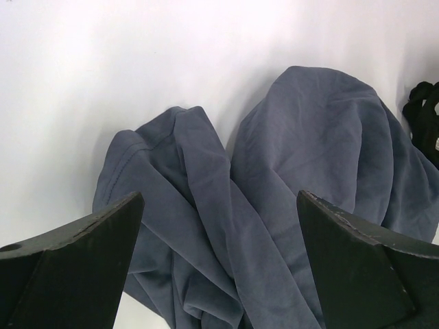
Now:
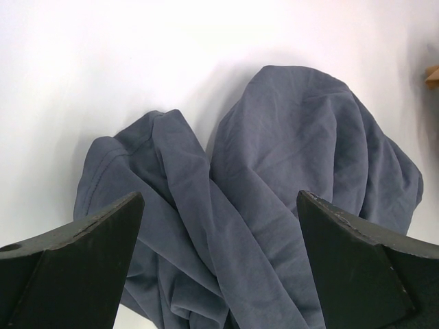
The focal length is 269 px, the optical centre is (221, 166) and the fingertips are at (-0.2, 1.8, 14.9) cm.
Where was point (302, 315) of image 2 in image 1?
[320, 324]
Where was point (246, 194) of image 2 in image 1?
[267, 196]
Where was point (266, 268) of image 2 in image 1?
[284, 273]
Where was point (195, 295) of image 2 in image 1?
[209, 296]
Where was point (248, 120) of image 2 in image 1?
[271, 120]
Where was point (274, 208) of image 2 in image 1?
[294, 212]
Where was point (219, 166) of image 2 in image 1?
[239, 166]
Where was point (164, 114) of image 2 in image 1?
[186, 110]
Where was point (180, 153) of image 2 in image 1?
[201, 151]
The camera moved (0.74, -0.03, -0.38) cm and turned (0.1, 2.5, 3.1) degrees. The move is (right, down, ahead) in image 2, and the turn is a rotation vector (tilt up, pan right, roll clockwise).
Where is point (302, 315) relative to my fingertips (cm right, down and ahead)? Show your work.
In image 1: (320, 324)
Lens distortion: small
With the camera's turn undone = (320, 324) rotated by (-0.1, -2.5, -3.1) degrees = (315, 317)
Shift in x = 315 - 302 = 13 px
Pixels from centre = 315 - 221 = 94 px
Depth = (focal length * move right - pixels from centre * move ahead) / shift = (269 * 0.74 - 94 * (-0.38)) / 13 = (199.06 - (-35.72)) / 13 = 234.78 / 13 = 18.1 cm
Right of the camera: about 5.5 cm
Down from the camera: about 10.2 cm
From the fingertips = (right, down, depth) - fingertips = (5.5, 10.2, 18.1) - (-0.2, 1.8, 14.9) = (5.7, 8.4, 3.2) cm
If I closed now, would that point be between the fingertips? no
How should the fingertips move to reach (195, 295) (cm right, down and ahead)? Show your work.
In image 1: (209, 296)
Lens distortion: small
With the camera's turn undone = (209, 296) rotated by (-0.1, -2.5, -3.1) degrees = (204, 298)
Shift in x = 204 - 195 = 9 px, too small to triangulate
Estimated depth: about 20.1 cm
Right of the camera = (x - centre x) * depth / focal length = (195 - 221) * 20.1 / 269 = -1.9 cm
Down from the camera = (y - centre y) * depth / focal length = (295 - 166) * 20.1 / 269 = 9.6 cm
From the fingertips = (right, down, depth) - fingertips = (-1.9, 9.6, 20.1) - (-0.2, 1.8, 14.9) = (-1.7, 7.8, 5.2) cm
If I closed now, would that point be between the fingertips? no
